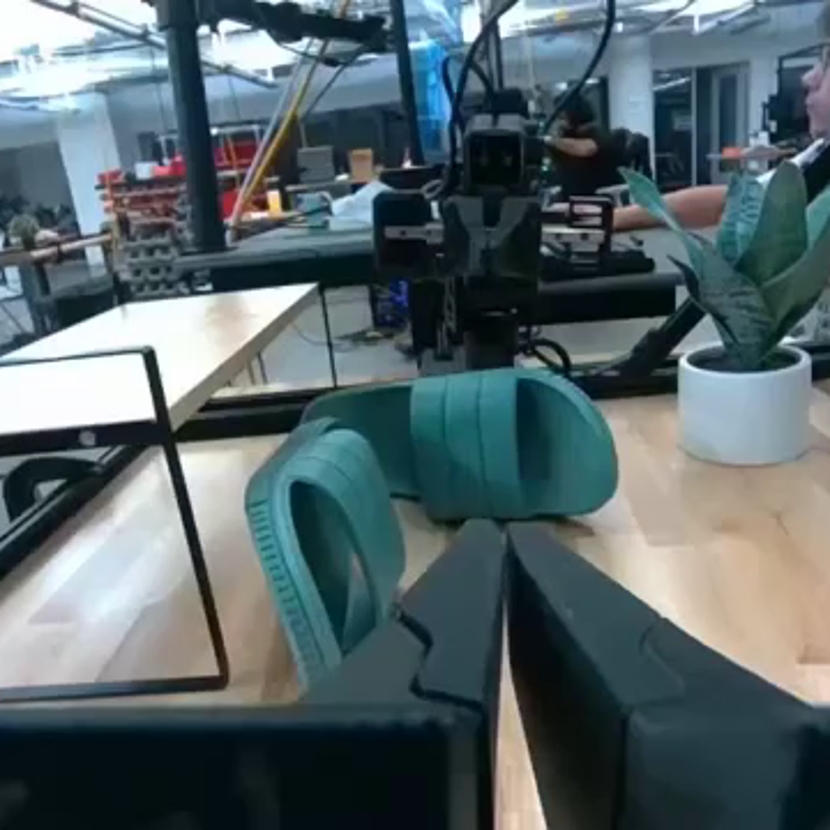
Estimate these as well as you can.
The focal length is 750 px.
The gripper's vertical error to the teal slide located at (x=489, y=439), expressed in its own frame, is 10.5 cm down.
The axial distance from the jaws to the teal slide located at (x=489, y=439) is 31.7 cm.
